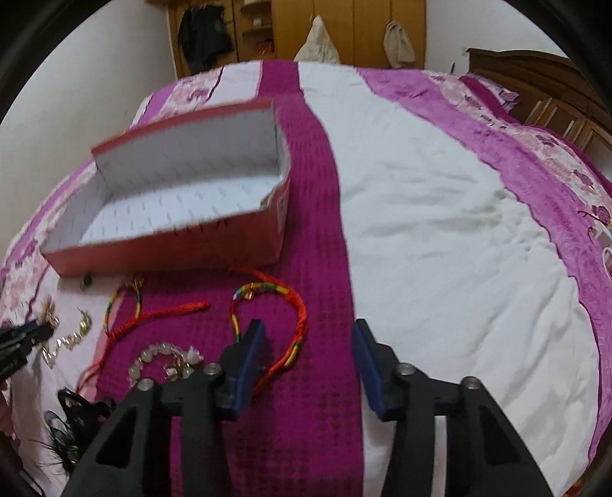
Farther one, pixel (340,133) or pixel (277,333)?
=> pixel (340,133)
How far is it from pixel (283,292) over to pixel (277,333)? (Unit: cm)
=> 2.7
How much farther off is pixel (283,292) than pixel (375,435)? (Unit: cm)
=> 5.5
